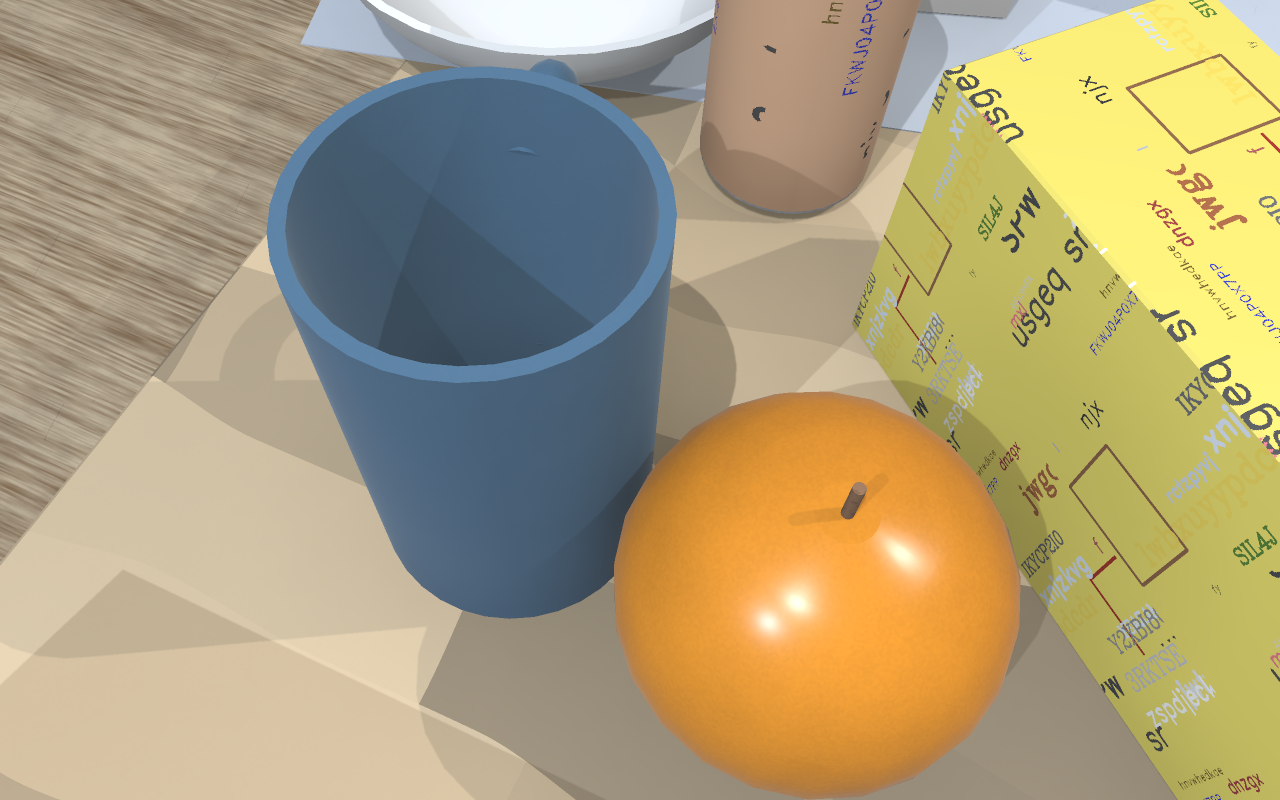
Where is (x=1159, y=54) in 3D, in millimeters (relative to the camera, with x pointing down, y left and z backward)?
(-74, -111, -226)

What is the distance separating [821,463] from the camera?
19.6 cm

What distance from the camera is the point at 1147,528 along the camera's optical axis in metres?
0.21

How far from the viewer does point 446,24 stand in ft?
1.16

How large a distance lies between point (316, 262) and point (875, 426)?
0.360 feet

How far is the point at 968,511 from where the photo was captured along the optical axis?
0.20 m

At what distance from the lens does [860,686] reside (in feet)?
0.60

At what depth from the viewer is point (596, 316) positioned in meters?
0.25

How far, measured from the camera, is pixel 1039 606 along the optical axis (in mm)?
263

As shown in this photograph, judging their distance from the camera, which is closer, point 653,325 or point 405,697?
point 653,325

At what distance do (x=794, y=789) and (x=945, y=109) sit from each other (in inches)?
5.64

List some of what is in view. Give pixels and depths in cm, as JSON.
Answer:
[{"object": "mug", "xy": [486, 274], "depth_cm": 24.5}]

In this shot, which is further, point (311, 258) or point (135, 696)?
point (135, 696)

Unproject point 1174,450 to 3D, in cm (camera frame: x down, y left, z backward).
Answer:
(1.0, -10.1, -20.0)

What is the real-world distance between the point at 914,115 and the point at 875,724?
0.737ft

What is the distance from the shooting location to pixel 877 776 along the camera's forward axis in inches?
7.69

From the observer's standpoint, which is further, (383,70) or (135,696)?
(383,70)

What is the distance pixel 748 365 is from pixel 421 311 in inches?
3.78
